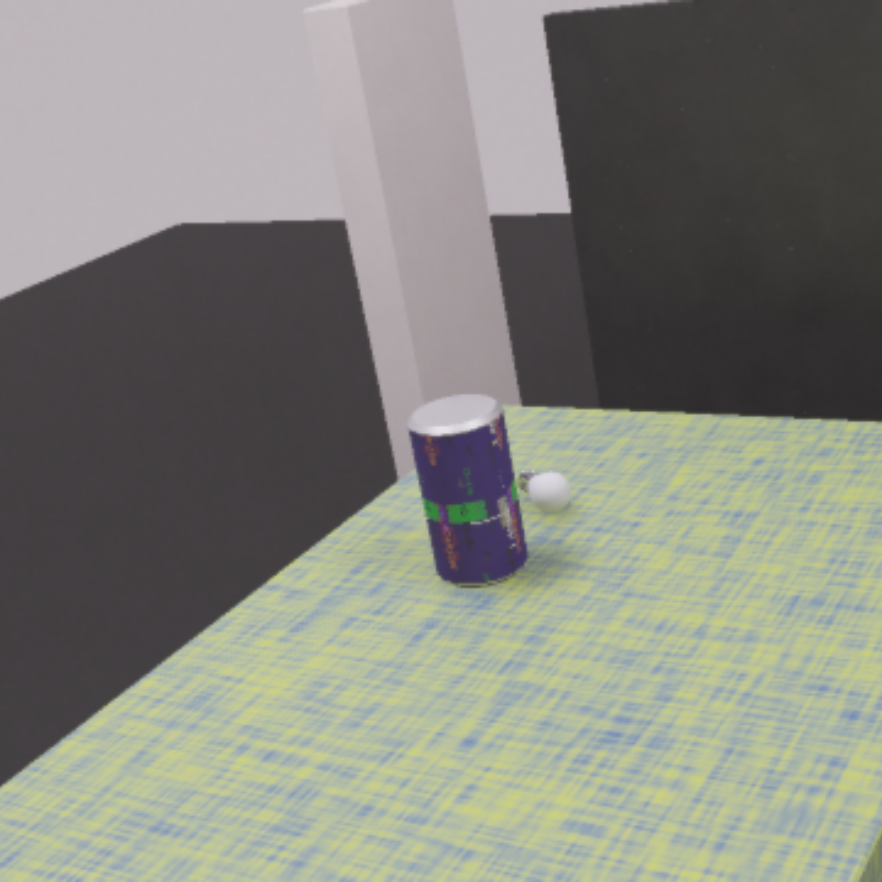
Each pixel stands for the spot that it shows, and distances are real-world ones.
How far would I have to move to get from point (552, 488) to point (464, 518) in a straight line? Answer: 12.0cm
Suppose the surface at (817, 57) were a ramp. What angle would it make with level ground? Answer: 90 deg
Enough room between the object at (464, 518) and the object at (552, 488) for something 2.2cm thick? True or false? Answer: true
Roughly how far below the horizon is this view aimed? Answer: 21 deg
